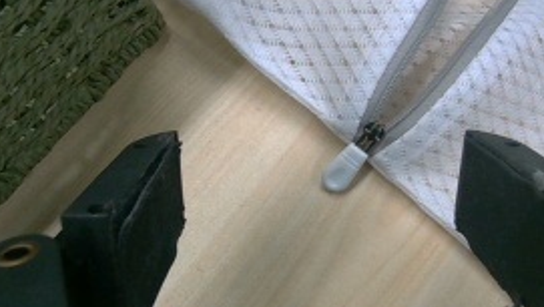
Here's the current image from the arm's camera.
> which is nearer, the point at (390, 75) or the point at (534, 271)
point at (534, 271)
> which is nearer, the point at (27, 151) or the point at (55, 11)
point at (55, 11)
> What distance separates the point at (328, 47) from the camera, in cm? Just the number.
16.3
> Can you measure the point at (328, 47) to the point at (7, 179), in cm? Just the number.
12.6
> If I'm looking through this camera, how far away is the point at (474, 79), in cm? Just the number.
16.6
